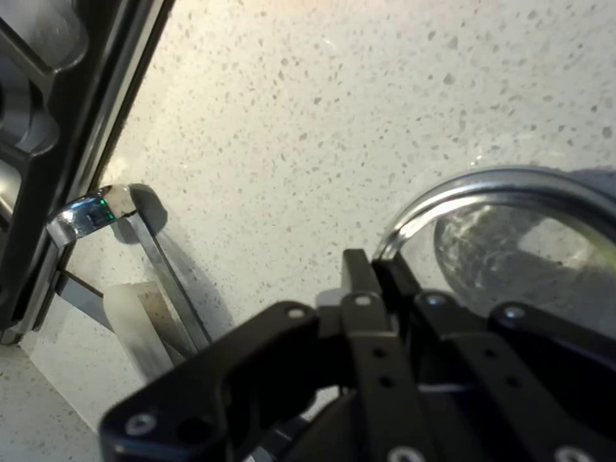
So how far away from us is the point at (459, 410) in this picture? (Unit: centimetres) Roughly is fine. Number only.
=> 9
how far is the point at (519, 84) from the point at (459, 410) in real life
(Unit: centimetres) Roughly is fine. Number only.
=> 15
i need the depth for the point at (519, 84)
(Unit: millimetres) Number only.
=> 193
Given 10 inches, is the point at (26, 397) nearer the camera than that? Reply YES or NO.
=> NO.
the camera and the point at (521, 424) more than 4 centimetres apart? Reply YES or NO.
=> YES.
